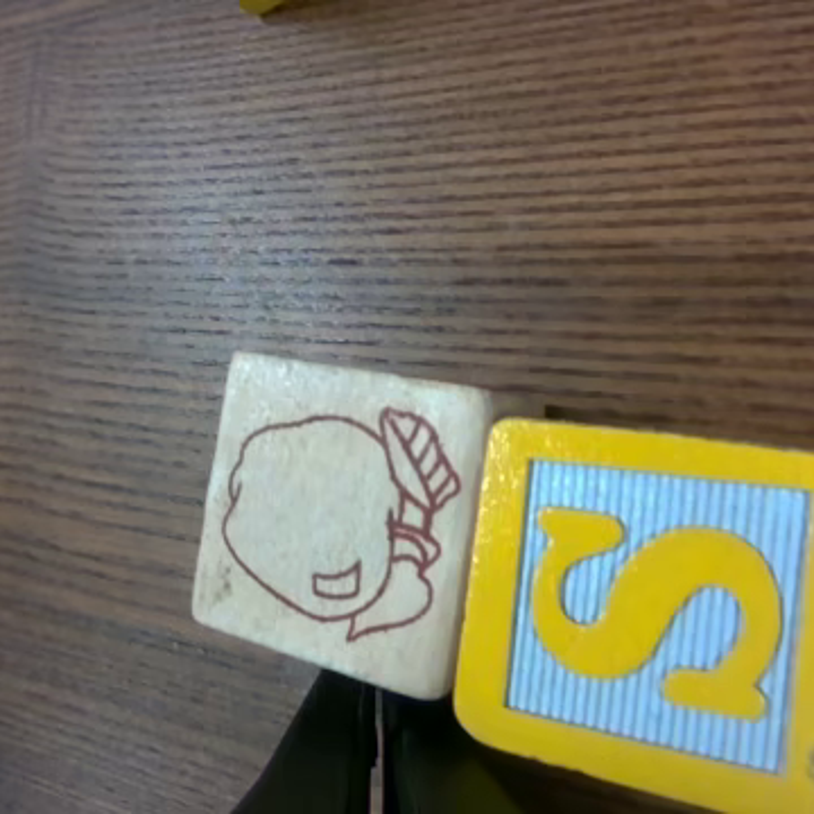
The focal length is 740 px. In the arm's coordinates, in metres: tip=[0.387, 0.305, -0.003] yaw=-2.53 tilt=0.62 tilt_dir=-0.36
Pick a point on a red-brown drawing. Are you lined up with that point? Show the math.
Red-brown drawing: at (338, 525)
Going straight down, the gripper lands at: (397, 658)
Offset right in the picture ≈ 0.005 m, ignoring height (the point only appears left of the landing spot because of the viewpoint)
Offset up in the picture ≈ 0.021 m
Picture right, in the arm's axes = (cos(yaw), sin(yaw)) = (cos(-2.53), sin(-2.53)) = (-0.819, -0.574)
Picture up, in the arm's axes = (-sin(yaw), cos(yaw)) = (0.574, -0.819)
Move = offset right × picture right + offset up × picture up = 0.005 × (-0.819, -0.574) + 0.021 × (0.574, -0.819) = (0.008, -0.020) m
Target = tip + move = (0.387, 0.305) + (0.008, -0.020) = (0.395, 0.285) m
Distance to move = √(0.008² + (-0.020)²) = 0.022 m
Lined up (within 0.02 m)? 0.022 ≥ 0.02, so no
